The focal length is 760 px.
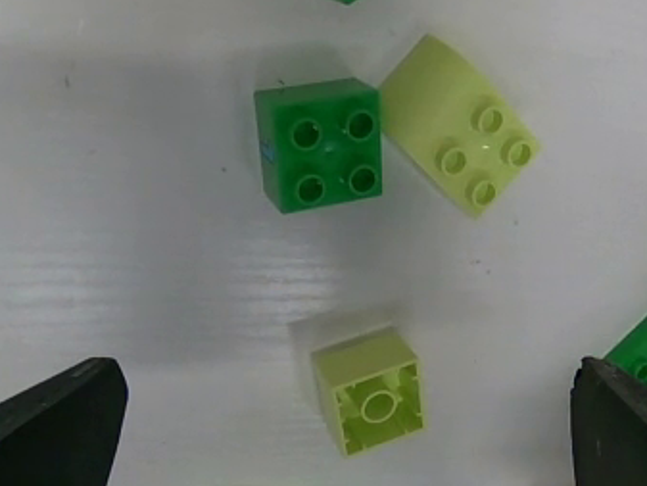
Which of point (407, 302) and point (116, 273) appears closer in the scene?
point (116, 273)

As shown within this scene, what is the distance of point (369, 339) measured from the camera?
0.877ft

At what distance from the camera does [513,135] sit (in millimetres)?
232

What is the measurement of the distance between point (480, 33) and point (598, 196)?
0.08 m

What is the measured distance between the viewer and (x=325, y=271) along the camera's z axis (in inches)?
9.87

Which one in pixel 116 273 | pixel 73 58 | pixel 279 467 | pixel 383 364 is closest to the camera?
pixel 73 58

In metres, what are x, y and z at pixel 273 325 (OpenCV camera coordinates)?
(-0.017, 0.028, 0.252)

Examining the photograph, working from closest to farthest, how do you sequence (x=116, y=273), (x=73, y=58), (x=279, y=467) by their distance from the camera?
(x=73, y=58) < (x=116, y=273) < (x=279, y=467)

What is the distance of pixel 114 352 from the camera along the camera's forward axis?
0.24 m

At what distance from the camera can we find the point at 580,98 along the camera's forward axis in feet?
0.85

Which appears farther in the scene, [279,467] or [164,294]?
[279,467]

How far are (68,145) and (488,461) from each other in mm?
211

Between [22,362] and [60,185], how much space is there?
0.06 metres

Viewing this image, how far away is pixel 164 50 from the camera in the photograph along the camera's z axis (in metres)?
0.21

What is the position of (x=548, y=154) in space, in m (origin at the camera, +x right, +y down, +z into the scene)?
(0.078, -0.030, 0.263)

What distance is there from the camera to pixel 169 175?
8.72 inches

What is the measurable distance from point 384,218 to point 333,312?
0.04 m

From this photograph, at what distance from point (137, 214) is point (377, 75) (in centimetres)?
8.2

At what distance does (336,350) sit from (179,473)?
7.0 cm

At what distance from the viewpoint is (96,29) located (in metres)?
0.20

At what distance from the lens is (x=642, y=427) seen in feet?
0.34

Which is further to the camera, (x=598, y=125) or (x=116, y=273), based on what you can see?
(x=598, y=125)

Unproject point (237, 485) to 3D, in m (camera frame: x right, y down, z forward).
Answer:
(-0.032, 0.089, 0.272)
